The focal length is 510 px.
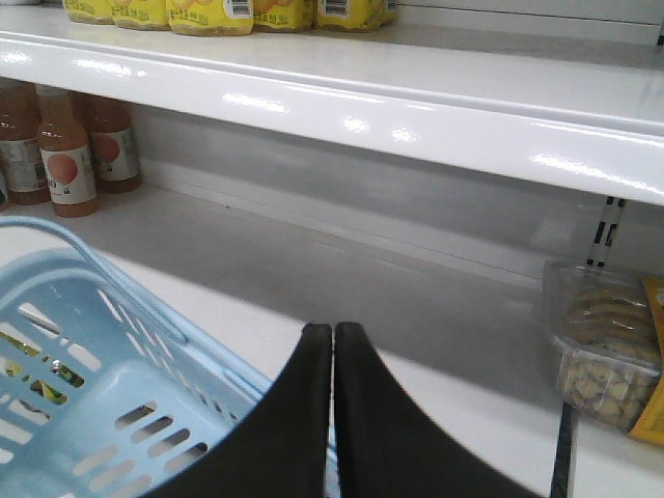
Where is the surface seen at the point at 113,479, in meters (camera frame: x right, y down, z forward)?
(-0.156, 0.175, 0.368)

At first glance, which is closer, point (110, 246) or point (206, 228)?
point (110, 246)

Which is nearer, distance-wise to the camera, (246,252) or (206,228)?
(246,252)

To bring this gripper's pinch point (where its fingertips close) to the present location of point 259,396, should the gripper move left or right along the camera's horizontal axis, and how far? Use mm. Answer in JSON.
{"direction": "left", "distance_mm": 36}

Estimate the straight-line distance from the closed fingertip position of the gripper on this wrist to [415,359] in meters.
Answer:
0.428

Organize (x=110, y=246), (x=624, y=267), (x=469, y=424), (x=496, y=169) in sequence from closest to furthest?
(x=496, y=169)
(x=469, y=424)
(x=624, y=267)
(x=110, y=246)

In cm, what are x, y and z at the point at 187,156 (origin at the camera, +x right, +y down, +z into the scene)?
(-24.0, -13.3, 84.9)

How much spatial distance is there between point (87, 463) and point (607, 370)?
16.03 inches

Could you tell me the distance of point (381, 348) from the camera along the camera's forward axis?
543 mm

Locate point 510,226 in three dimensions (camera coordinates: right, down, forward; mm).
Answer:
(221, -11, 628)

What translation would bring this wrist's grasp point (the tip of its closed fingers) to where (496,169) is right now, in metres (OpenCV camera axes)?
(0.079, -0.062, 0.126)

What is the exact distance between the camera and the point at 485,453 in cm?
42.7

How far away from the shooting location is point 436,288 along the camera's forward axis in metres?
0.646

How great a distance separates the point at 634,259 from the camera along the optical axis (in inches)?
22.65

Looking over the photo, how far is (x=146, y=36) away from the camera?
40.4cm

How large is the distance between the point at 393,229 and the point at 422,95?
455 millimetres

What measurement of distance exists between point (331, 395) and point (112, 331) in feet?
1.129

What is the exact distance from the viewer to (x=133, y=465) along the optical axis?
377mm

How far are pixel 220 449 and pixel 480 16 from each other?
579mm

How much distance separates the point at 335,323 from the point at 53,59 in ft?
1.217

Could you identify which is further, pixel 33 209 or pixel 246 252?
pixel 33 209

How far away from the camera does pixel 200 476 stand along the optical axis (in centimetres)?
6.1

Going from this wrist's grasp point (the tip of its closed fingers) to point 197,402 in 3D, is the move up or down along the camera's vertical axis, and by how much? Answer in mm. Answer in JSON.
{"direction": "down", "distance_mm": 98}

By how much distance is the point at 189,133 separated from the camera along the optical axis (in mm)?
828

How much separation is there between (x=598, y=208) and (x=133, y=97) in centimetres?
49.1

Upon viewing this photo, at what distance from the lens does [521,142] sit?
0.783 feet

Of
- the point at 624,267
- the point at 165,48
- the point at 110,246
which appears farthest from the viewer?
the point at 110,246
